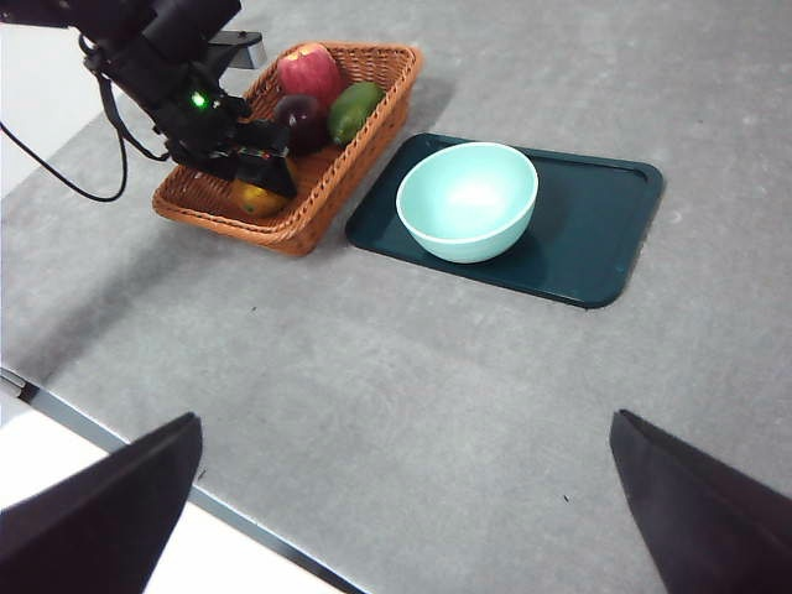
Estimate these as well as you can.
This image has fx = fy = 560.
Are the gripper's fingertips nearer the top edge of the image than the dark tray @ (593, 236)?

No.

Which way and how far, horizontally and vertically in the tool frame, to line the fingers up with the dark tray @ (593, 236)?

Right: 16.1 cm, then down: 5.5 cm.

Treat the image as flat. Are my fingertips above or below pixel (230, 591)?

Above.

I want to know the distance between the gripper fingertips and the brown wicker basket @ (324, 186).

Approximately 42.1 cm.

